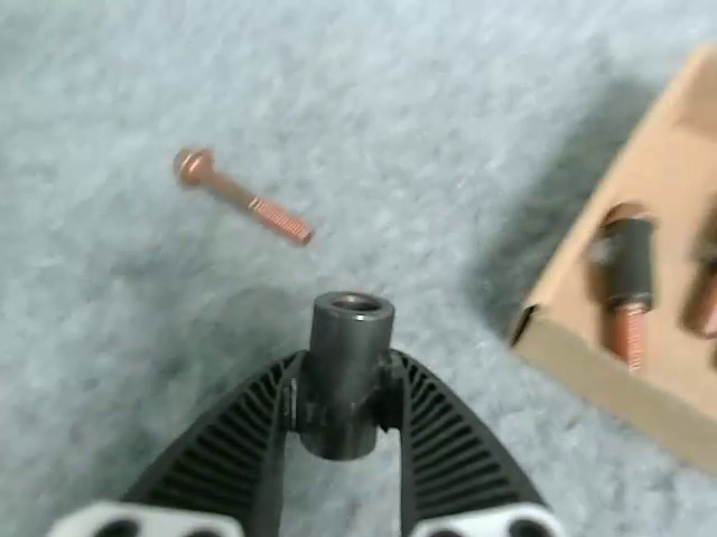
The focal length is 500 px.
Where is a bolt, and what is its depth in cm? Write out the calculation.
Position in the image: (241, 198)
Edges: (175, 157), (312, 228)
Apparent size = √((312 − 175)² + (228 − 157)²) = 154 px
Real size ≈ 7.5 cm
Depth = focal length × real size ÷ apparent size = 500 × 7.5 ÷ 154 = 24.4 cm
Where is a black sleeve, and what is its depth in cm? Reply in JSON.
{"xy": [350, 363], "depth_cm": 11.1}
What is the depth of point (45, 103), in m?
0.278
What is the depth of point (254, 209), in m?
0.228
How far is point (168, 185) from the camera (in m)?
0.244
